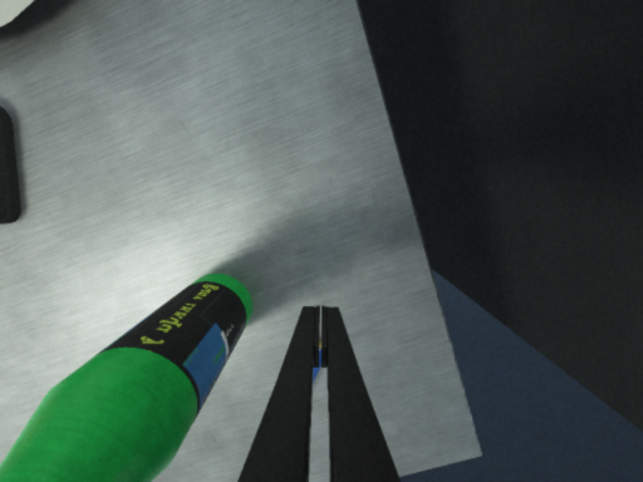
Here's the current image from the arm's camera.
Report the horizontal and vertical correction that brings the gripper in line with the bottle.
63 mm left, 2 mm down

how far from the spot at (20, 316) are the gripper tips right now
238 mm

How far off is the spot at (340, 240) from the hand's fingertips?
60 mm

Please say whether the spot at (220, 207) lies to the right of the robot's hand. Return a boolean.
false

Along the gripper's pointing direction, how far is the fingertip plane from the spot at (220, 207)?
53 mm

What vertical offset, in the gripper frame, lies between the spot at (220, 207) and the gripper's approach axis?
50 mm up

